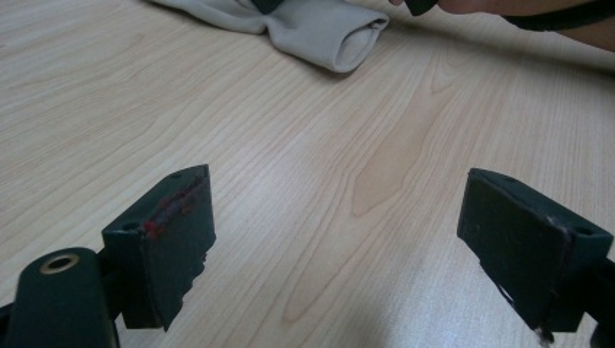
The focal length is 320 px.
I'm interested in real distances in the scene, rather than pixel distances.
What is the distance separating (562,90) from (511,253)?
0.772 ft

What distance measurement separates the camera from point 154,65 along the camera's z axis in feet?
0.744

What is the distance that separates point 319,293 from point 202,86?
0.523 ft

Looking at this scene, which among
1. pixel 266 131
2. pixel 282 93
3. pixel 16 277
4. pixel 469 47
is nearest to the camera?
pixel 16 277

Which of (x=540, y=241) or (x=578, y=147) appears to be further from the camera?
(x=578, y=147)

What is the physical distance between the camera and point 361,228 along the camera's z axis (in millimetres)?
150

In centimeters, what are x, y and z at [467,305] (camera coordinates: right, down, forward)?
(6.6, 5.4, 12.9)

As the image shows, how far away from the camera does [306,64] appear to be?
242mm

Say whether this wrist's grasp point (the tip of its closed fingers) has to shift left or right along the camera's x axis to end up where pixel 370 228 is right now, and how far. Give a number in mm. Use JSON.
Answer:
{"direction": "right", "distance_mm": 20}

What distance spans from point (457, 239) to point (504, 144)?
86 mm

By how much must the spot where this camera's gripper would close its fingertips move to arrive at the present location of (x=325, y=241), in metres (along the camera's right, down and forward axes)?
(-0.001, 0.023, 0.030)

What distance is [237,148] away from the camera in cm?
17.8

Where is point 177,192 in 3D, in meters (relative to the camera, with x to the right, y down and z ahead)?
(-0.033, 0.005, 0.080)

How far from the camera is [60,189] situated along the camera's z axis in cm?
15.2

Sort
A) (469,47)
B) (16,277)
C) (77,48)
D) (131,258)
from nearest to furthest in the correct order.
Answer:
(131,258) < (16,277) < (77,48) < (469,47)

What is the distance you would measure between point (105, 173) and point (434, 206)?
0.556 ft

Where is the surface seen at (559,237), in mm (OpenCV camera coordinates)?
(53, 13, 65)

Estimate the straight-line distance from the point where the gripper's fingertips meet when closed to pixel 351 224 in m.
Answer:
0.042

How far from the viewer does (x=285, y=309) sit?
0.403 feet

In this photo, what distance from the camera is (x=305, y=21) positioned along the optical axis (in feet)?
0.843

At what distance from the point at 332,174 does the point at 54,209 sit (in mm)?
134

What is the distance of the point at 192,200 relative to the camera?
0.275 feet

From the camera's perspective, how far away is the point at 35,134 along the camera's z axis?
17.5 centimetres

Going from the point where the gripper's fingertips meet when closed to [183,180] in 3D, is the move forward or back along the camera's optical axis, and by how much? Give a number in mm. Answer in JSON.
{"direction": "back", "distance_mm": 27}

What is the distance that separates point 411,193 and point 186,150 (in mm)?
125

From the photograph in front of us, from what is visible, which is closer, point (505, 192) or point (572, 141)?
point (505, 192)

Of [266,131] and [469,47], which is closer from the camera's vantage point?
[266,131]
